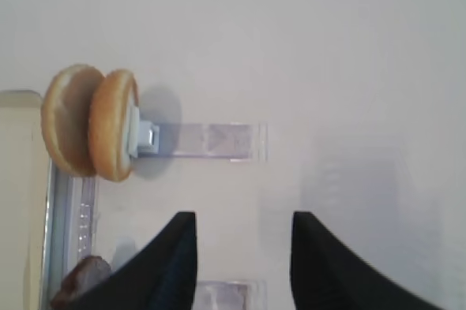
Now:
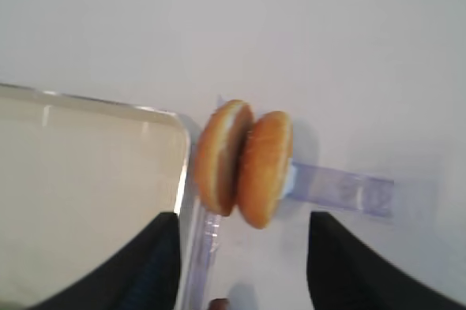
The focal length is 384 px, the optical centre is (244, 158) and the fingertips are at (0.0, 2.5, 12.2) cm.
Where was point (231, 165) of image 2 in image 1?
[76, 123]
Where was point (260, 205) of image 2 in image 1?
[103, 153]
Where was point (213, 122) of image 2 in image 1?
[52, 85]
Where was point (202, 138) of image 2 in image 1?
[44, 102]
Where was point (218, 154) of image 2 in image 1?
[55, 111]
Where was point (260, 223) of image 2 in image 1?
[110, 173]
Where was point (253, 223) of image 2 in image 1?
[106, 175]
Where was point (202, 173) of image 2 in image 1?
[46, 133]
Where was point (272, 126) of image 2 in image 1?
[109, 81]
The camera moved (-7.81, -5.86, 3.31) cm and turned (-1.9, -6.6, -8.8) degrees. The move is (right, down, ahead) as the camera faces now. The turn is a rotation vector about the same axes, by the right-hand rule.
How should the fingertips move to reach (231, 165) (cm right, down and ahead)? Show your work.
Match in image 1: (76, 123)
Lens distortion: small
With the camera's turn undone = (76, 123) rotated by (1.9, 6.6, 8.8) degrees = (133, 91)
Parallax in x = 133 − 231 = -98 px
Pixels from centre = 133 − 244 = -111 px
Depth = (focal length × move right − pixels from centre × move ahead) / parallax = (384 × (-7.81) − (-111) × 3.31) / (-98) = (-2999.04 − (-367.41)) / (-98) = -2631.63 / (-98) = 26.9 cm
Right of the camera = (x − centre x) × depth / focal length = (231 − 244) × 26.9 / 384 = -0.9 cm
Down from the camera = (y − centre y) × depth / focal length = (165 − 158) × 26.9 / 384 = 0.5 cm
From the fingertips = (right, down, depth) − fingertips = (-0.9, 0.5, 26.9) − (0.0, 2.5, 12.2) = (-0.9, -2.0, 14.7) cm
Is that point where the fingertips would close? no
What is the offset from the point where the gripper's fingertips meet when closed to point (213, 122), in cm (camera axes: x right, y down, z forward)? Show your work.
Match in image 1: (52, 85)
Lens distortion: small
With the camera's turn undone = (52, 85) rotated by (1.9, 6.6, 8.8) degrees = (117, 51)
Parallax in x = 117 − 213 = -96 px
Pixels from centre = 117 − 244 = -127 px
Depth = (focal length × move right − pixels from centre × move ahead) / parallax = (384 × (-7.81) − (-127) × 3.31) / (-96) = (-2999.04 − (-420.37)) / (-96) = -2578.67 / (-96) = 26.9 cm
Right of the camera = (x − centre x) × depth / focal length = (213 − 244) × 26.9 / 384 = -2.2 cm
Down from the camera = (y − centre y) × depth / focal length = (122 − 158) × 26.9 / 384 = -2.5 cm
From the fingertips = (right, down, depth) − fingertips = (-2.2, -2.5, 26.9) − (0.0, 2.5, 12.2) = (-2.2, -5.0, 14.7) cm
Is that point where the fingertips would close? no
